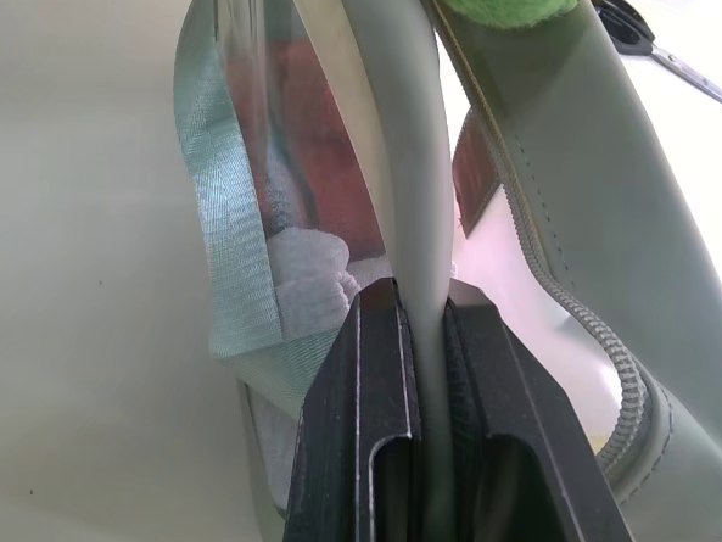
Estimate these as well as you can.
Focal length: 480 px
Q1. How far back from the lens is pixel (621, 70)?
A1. 105 mm.

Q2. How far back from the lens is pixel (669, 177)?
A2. 101 mm.

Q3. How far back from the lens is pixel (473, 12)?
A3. 96 mm.

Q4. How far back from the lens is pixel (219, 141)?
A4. 145 mm.

